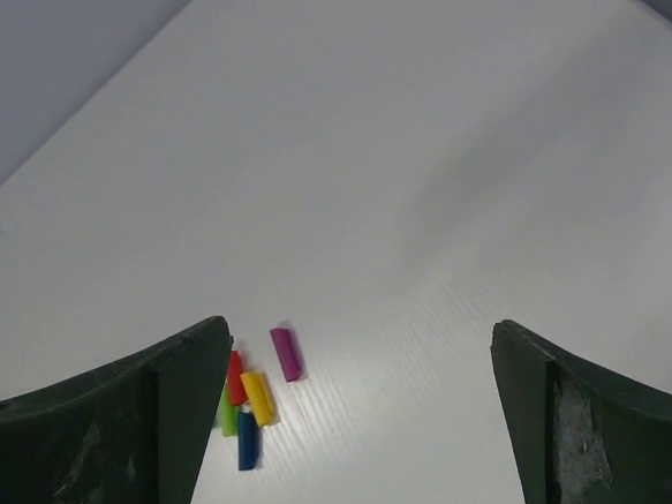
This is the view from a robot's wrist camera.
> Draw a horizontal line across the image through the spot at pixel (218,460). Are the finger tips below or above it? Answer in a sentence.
In the image, the finger tips are above the spot at pixel (218,460).
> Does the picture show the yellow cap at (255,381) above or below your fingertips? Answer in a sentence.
In the picture, the yellow cap at (255,381) is below the fingertips.
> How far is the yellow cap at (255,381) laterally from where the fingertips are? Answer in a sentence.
To be in line with the yellow cap at (255,381), the fingertips should slide 8.9 cm to the left.
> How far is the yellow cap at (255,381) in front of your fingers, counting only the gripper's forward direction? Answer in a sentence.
The forward offset of the yellow cap at (255,381) from the gripper's fingertips along the gripper's axis is 7.1 cm.
